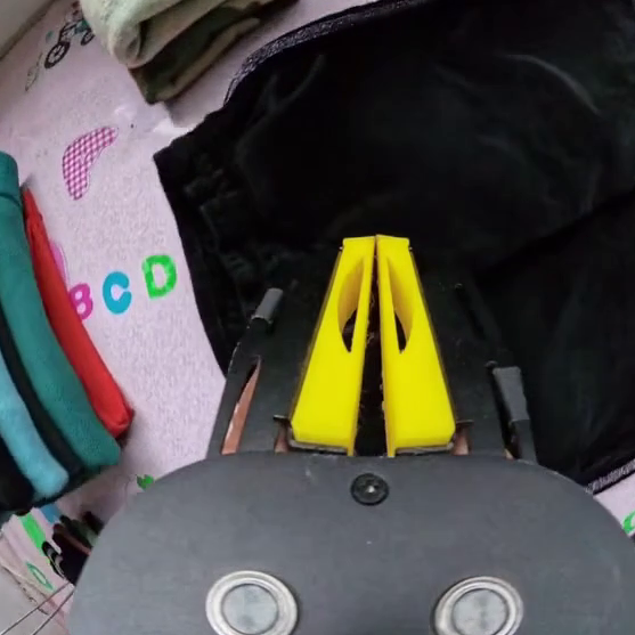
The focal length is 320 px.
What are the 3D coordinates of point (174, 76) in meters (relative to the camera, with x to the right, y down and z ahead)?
(-0.177, -0.263, 0.284)

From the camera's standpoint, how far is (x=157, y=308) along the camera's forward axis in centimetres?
34.8

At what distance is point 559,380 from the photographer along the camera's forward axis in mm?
265

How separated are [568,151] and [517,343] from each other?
0.199 m

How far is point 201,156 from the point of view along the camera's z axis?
8.91 inches

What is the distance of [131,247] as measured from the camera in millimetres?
348

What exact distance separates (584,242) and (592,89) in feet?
0.597

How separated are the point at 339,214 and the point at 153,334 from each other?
0.826 ft

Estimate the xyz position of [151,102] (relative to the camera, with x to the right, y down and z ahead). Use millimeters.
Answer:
(-203, -232, 290)

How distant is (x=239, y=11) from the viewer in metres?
0.245

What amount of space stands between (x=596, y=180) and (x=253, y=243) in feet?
1.098

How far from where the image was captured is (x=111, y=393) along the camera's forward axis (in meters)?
0.354

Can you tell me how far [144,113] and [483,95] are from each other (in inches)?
16.14

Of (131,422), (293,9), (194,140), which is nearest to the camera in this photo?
(194,140)

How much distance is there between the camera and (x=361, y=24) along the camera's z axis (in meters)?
0.222

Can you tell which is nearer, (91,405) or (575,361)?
(575,361)

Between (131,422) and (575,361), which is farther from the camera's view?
(131,422)

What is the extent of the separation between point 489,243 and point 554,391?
170mm

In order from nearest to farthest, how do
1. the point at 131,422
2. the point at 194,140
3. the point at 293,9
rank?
the point at 194,140 < the point at 293,9 < the point at 131,422

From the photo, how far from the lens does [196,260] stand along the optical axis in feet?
0.903

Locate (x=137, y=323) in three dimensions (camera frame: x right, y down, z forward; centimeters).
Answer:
(-21.3, 1.5, 35.6)

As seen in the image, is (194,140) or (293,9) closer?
(194,140)

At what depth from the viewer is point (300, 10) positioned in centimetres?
27.2
